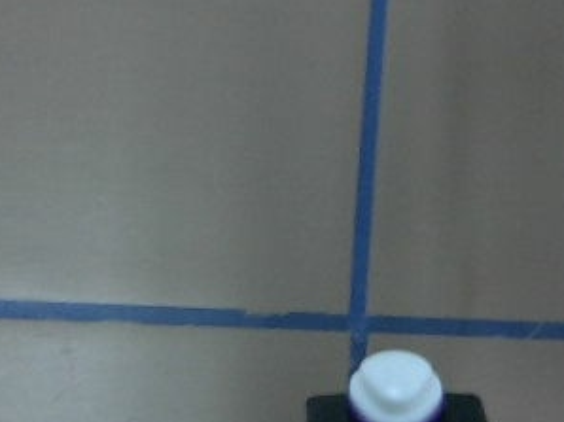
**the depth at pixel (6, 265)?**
Approximately 475 millimeters.

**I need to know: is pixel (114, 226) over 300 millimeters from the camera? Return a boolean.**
True

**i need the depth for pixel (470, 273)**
Roughly 511 millimeters.

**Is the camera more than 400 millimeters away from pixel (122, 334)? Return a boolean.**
True

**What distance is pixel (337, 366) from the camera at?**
Pixel (337, 366) sits about 497 millimeters away.

